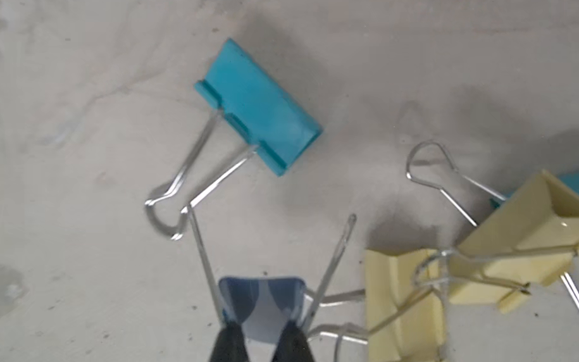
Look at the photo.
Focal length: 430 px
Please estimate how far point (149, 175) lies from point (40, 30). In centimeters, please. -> 8.8 centimeters
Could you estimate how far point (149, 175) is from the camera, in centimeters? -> 18.9 centimeters
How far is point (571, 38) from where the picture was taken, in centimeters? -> 17.5 centimeters
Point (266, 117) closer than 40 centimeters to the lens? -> yep
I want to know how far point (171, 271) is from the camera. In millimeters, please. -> 189 millimeters
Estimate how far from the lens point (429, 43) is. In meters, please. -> 0.179 meters
